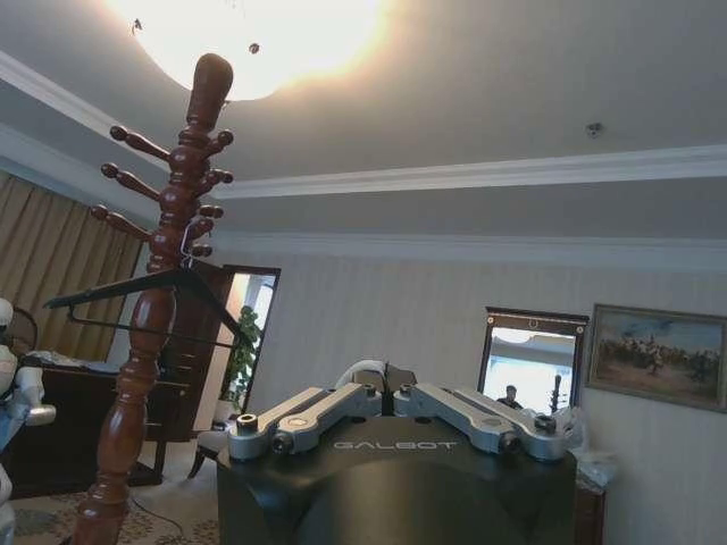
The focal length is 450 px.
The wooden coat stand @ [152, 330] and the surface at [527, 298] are 312 centimetres apart.
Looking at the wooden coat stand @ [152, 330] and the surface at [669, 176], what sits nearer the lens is the wooden coat stand @ [152, 330].
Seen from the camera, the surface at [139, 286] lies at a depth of 75 centimetres.
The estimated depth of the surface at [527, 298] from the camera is 346 centimetres.
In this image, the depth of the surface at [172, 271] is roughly 81 centimetres.
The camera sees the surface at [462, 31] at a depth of 183 centimetres.
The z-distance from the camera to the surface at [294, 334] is 453 centimetres.
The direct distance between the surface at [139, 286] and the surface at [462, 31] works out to 170 centimetres.
